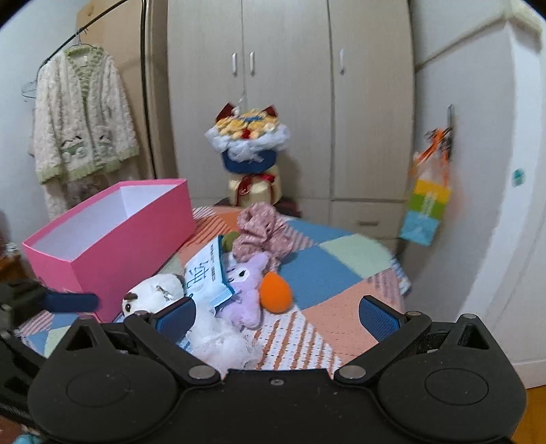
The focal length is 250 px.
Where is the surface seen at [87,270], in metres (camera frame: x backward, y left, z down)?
(-0.246, 0.229, 0.035)

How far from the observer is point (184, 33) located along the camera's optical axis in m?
0.77

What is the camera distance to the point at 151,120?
1090 millimetres

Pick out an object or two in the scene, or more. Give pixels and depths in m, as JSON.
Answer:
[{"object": "lilac plush", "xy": [246, 294], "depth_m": 0.301}, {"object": "white plush", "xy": [154, 295], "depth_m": 0.251}, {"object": "pink floral scrunchie", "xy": [261, 226], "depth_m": 0.353}, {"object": "flower bouquet", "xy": [247, 142], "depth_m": 0.741}, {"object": "orange teardrop sponge", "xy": [275, 292], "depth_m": 0.298}, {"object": "blue-and-white packet", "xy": [204, 277], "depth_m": 0.307}]

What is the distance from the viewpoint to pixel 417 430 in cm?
3.4

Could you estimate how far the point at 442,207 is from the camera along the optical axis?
577 millimetres

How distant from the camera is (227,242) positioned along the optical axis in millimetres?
392

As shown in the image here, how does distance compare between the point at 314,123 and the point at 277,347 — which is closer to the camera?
the point at 277,347

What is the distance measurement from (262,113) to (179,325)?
0.82 m

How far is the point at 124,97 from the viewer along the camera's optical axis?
3.102 feet

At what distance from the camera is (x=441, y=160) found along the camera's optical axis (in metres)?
0.60

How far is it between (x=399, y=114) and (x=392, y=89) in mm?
108

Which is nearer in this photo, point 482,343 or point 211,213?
point 482,343

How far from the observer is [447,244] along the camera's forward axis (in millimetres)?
618

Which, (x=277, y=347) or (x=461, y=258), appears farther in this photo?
(x=461, y=258)

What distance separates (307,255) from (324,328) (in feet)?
0.53

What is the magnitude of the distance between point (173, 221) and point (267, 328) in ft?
0.84

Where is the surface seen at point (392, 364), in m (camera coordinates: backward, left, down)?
(-0.061, -0.033, 0.035)
